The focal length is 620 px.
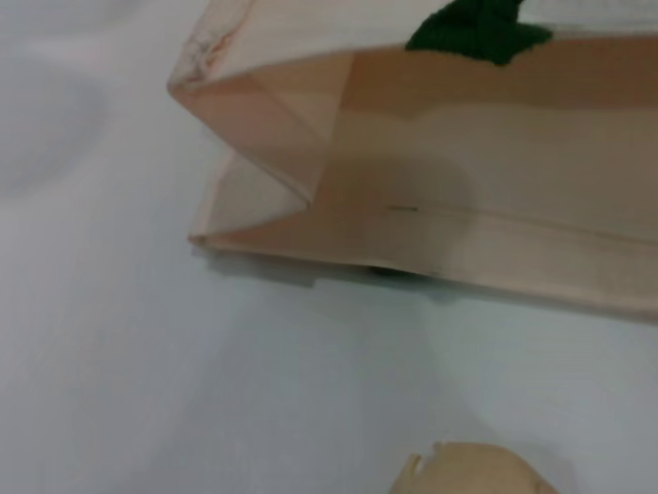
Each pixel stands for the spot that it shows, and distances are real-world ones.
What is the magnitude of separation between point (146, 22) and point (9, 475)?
22.0cm

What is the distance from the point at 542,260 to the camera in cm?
24.2

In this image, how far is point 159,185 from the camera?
26.8 cm

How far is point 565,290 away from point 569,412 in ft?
0.15

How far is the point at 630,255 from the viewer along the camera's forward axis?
0.791 ft

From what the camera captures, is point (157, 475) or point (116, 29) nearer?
point (157, 475)

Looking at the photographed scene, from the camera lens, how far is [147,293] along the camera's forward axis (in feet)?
0.79

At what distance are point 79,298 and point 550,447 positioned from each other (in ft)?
0.59

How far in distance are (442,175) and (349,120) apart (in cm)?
4.8

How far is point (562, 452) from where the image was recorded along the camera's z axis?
21.0 centimetres

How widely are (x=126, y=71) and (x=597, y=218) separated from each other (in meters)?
0.22

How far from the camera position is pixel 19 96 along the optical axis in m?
0.29

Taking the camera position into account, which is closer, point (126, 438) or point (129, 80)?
point (126, 438)

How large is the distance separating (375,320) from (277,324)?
0.04 meters

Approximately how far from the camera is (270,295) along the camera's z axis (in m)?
0.24

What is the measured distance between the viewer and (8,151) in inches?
10.86

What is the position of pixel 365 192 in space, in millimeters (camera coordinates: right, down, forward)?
(12, -23, 259)

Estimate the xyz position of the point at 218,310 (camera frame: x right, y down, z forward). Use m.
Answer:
(-0.045, 0.024, 0.238)

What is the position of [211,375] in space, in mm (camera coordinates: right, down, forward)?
(-45, 46, 225)

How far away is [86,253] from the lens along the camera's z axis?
0.823 ft
